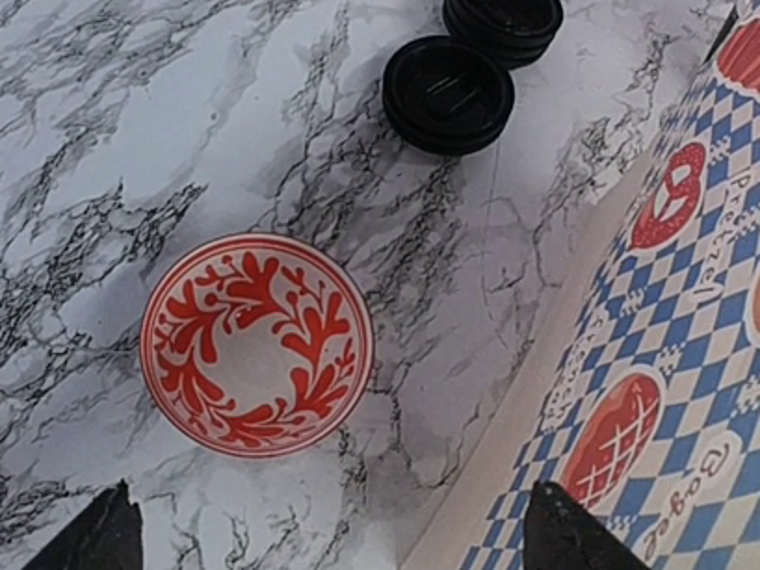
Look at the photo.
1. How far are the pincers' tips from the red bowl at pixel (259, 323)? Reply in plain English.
About 25.6 centimeters.
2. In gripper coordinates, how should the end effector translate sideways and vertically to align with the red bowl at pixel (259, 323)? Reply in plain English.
Shift 3.9 centimeters left and 12.2 centimeters down.
